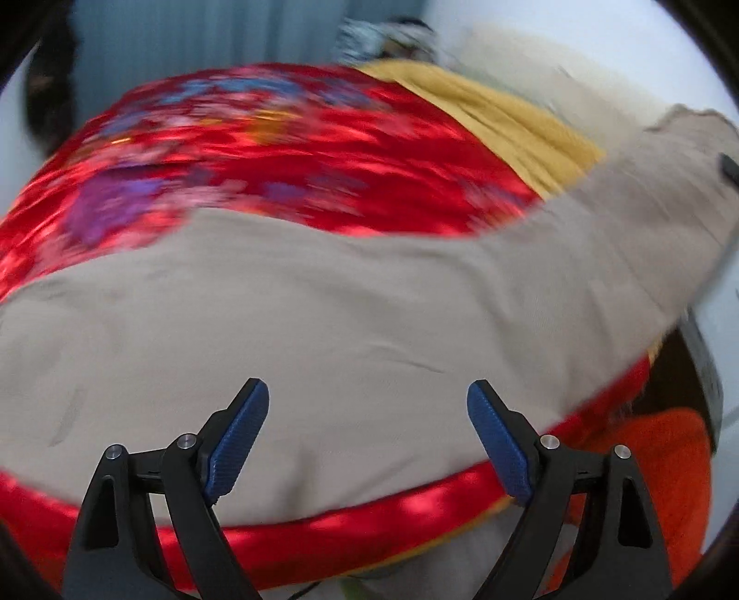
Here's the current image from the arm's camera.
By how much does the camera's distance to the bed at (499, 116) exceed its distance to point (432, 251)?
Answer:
408 mm.
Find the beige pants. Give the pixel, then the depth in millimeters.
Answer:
(324, 323), 223 mm
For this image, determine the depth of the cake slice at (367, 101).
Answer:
I can't answer that: there isn't a cake slice in the photo.
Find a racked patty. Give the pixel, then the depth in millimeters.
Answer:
I can't answer that: there isn't a racked patty in the photo.
